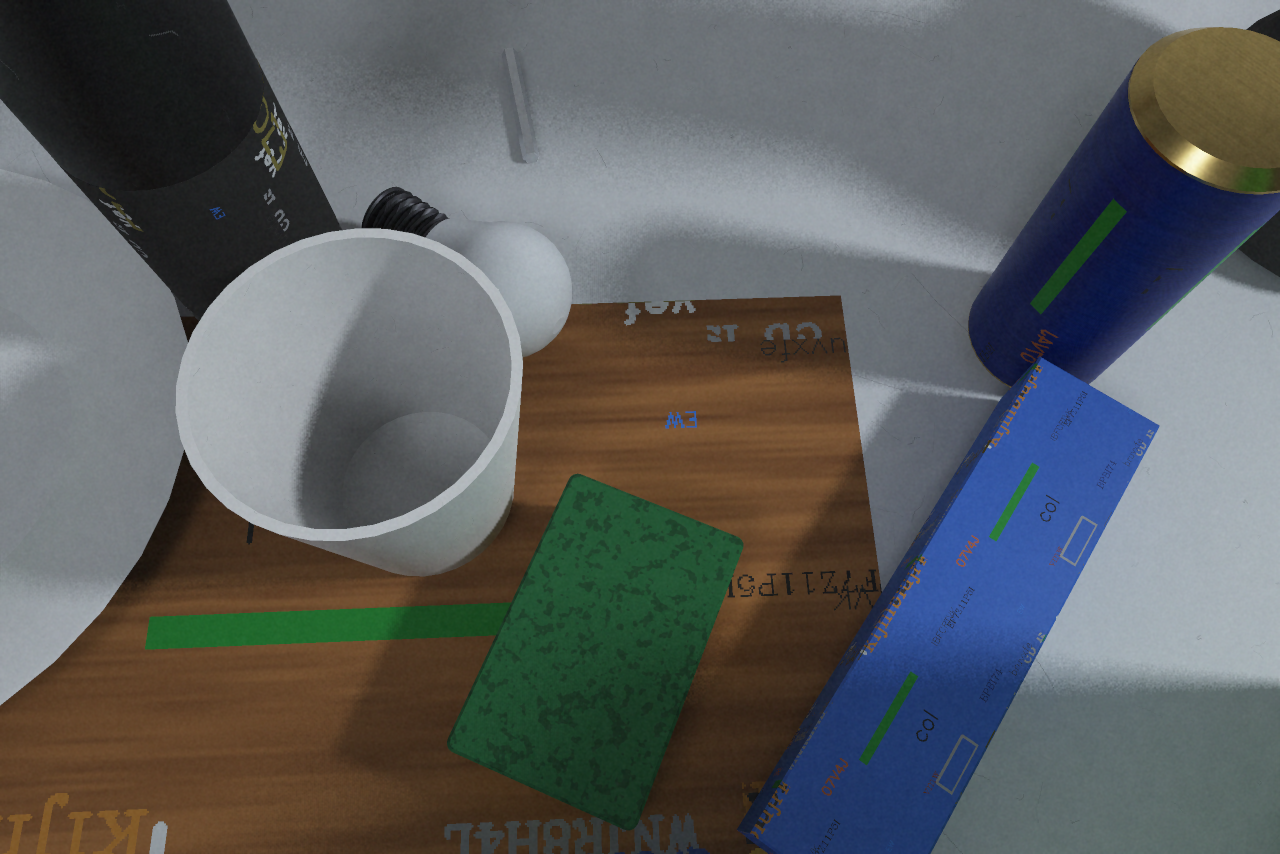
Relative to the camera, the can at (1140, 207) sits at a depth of 25.1 cm.
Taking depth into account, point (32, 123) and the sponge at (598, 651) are 20.1 cm apart.
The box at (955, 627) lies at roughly 28.3 cm from the camera.
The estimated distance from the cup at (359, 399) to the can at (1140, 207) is 24.6 cm.
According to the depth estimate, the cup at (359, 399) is 32.3 cm from the camera.
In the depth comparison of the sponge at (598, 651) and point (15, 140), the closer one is the sponge at (598, 651).
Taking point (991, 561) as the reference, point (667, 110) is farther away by 11.1 cm.
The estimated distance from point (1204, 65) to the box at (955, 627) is 16.7 cm.
